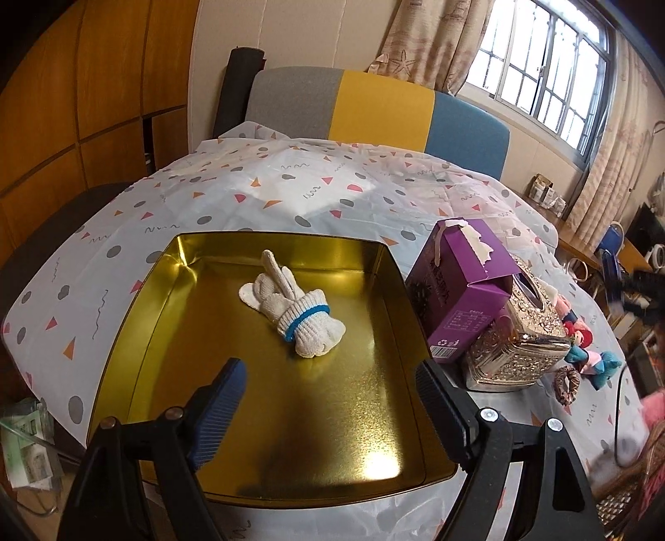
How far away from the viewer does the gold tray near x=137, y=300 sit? 8.0 in
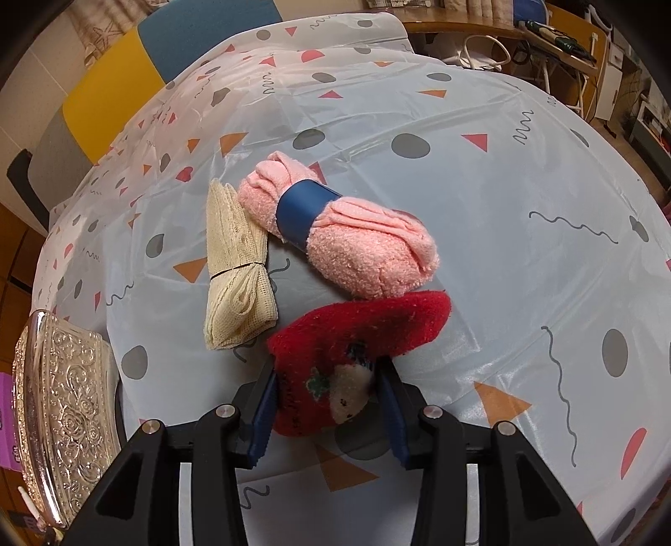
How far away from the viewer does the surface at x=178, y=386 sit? 5.9 in
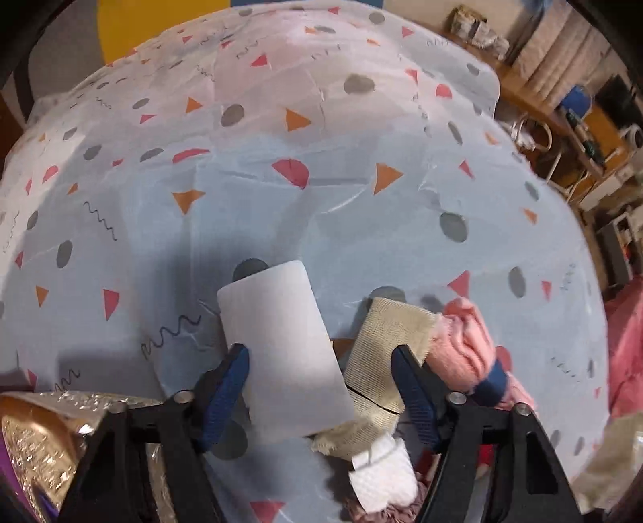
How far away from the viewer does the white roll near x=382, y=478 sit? 4.1 in
